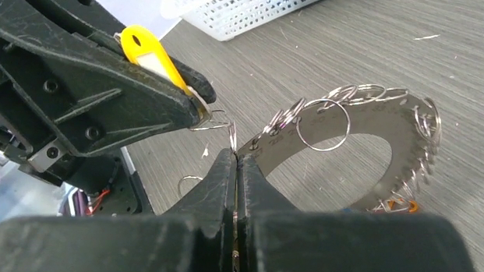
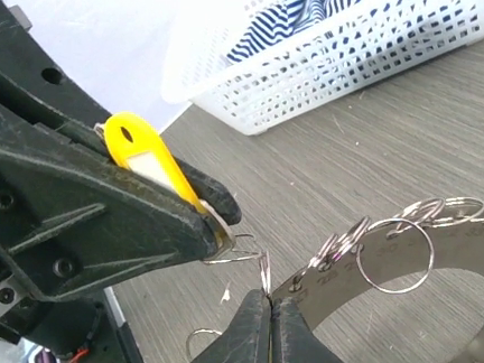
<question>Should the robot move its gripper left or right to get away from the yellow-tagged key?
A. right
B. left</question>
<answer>A. right</answer>
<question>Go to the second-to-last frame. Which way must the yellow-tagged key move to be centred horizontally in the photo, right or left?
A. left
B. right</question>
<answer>B. right</answer>
